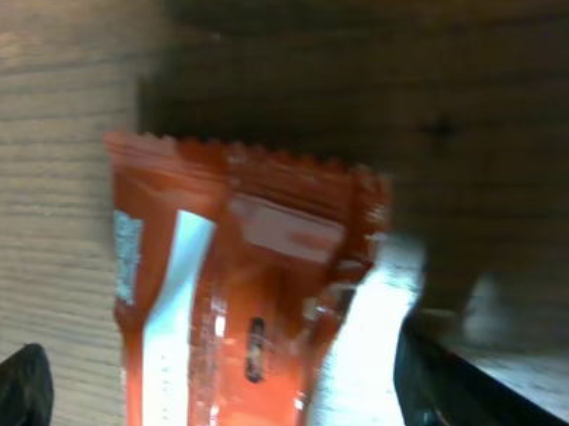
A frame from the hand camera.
State the distance between the gripper fingertips and the packet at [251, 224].
a) 3.8 cm
b) 2.4 cm
a
